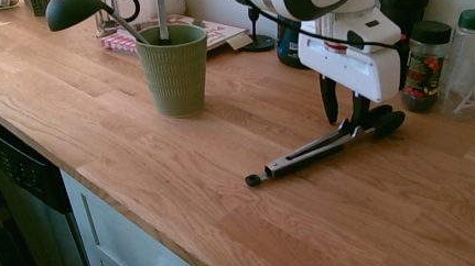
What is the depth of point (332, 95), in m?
0.742
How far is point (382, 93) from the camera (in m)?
0.614
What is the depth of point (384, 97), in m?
0.618
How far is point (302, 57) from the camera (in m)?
0.748
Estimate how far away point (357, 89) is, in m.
0.657
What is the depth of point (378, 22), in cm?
60.8
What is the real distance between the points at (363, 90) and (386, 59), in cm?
6.5
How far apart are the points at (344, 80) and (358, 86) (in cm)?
3.2
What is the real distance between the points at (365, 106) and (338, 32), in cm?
13.6
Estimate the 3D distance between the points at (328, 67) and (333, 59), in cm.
2.0
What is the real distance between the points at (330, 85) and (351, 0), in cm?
17.1
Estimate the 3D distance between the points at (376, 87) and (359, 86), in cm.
3.6
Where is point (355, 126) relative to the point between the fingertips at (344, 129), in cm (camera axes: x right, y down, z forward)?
1.1, -0.3, -4.6
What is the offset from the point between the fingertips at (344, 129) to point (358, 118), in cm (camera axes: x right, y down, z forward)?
1.4, -1.7, -5.8
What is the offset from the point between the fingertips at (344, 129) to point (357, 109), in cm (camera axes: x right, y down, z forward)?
1.0, -3.0, -6.9
